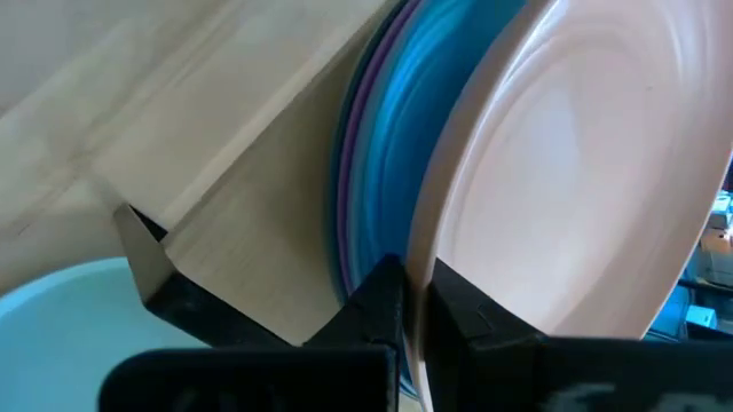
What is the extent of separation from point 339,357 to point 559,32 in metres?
0.119

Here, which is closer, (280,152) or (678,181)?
(280,152)

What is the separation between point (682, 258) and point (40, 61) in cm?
35.0

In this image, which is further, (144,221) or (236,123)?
(236,123)

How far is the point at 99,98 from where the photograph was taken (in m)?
0.216

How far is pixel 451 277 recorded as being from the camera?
0.087 meters

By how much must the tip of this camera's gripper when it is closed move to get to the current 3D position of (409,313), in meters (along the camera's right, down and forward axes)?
(-0.002, 0.008, -0.018)

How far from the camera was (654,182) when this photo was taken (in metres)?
0.176

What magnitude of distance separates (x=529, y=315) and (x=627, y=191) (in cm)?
7.4

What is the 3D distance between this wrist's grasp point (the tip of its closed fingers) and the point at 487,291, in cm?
4.2

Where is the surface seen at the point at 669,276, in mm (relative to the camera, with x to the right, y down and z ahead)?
(147, 35, 183)

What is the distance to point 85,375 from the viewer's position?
8.98 inches

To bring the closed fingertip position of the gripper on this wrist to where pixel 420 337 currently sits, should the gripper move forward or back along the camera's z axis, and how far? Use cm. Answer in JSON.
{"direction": "back", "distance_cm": 2.0}

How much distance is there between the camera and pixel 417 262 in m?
0.091

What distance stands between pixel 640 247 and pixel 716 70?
3.31 inches

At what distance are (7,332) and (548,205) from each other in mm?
284

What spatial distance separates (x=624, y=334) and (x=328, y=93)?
0.182 metres

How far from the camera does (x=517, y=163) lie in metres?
0.126

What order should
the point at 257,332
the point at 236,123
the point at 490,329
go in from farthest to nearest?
the point at 236,123, the point at 257,332, the point at 490,329

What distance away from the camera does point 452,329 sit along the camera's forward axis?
0.067m

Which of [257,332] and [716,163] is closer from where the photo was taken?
[257,332]

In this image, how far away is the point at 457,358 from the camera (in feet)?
0.215

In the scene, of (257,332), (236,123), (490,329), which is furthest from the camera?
(236,123)

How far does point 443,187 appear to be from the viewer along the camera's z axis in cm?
8.8

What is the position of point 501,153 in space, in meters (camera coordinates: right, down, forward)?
(0.041, -0.017, 0.121)

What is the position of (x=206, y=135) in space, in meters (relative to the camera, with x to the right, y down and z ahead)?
(-0.114, -0.049, 0.254)

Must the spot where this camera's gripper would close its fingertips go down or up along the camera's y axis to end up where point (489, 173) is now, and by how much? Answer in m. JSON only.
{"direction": "up", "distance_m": 0.029}
